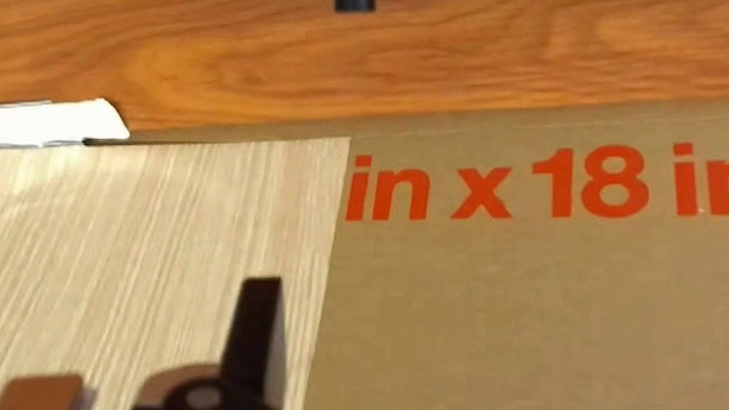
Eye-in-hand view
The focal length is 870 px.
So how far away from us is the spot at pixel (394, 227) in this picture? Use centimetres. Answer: The spot at pixel (394, 227) sits about 33 cm away.
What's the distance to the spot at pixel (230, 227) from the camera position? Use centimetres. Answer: Depth: 36 cm.
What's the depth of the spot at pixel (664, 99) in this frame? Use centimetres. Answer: It's 32 cm away.
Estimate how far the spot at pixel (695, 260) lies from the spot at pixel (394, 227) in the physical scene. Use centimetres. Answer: Roughly 11 cm in a straight line.
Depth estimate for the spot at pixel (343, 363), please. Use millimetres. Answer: 308 mm from the camera.
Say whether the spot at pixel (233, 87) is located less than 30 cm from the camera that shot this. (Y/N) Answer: N
